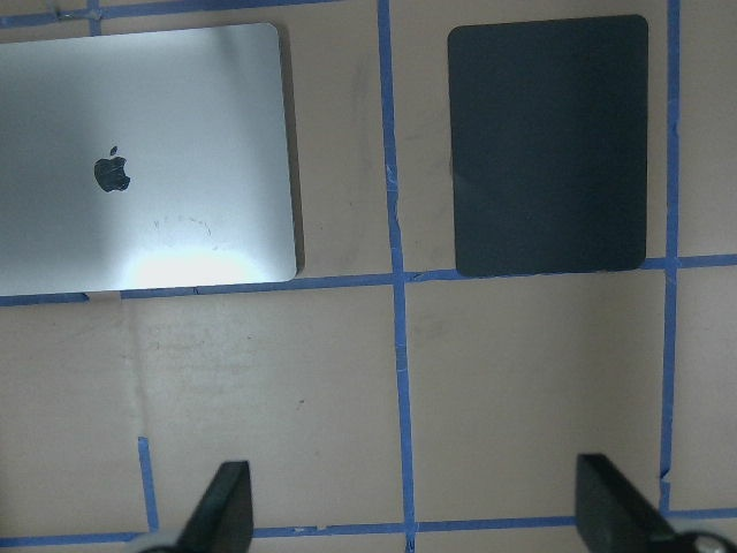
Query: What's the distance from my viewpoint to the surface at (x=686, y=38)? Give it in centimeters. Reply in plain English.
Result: The surface at (x=686, y=38) appears at a camera distance of 43.7 cm.
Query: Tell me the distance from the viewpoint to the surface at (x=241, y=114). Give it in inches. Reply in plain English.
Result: In this image, the depth of the surface at (x=241, y=114) is roughly 17.6 in.
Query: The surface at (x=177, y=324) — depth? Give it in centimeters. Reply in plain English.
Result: The range from the camera to the surface at (x=177, y=324) is 48.5 cm.
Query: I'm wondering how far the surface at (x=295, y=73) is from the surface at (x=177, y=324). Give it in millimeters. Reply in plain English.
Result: The surface at (x=177, y=324) and the surface at (x=295, y=73) sit about 244 mm from each other.
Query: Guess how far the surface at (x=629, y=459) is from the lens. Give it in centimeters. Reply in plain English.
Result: The surface at (x=629, y=459) sits 49.5 cm from the camera.
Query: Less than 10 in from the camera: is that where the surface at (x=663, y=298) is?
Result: No
